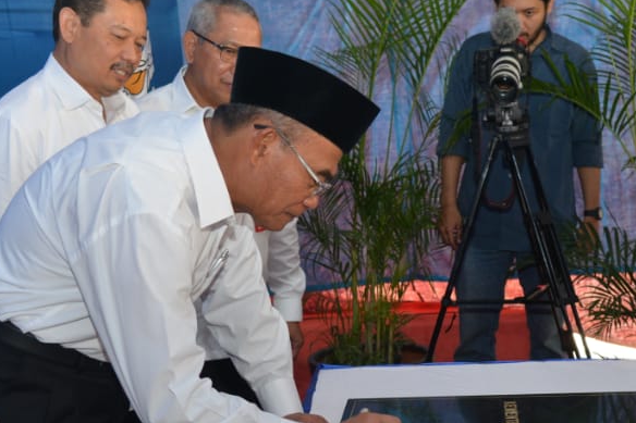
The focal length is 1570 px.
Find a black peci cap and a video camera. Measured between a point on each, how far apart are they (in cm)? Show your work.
Black peci cap: at (302, 95), depth: about 260.9 cm
Video camera: at (502, 72), depth: about 444.9 cm
Offset in the image plane: about 65.8 cm
Depth offset = 444.9 - 260.9 = 184.0 cm
Distance = sqrt(offset in the image plane^2 + depth offset^2) = sqrt(65.8^2 + 184.0^2) = 195.4 cm
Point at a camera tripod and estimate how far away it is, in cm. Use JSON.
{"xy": [537, 234], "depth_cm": 468.7}
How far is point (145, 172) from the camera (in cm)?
259.3
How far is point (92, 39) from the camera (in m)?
3.659
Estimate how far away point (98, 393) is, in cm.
280.2
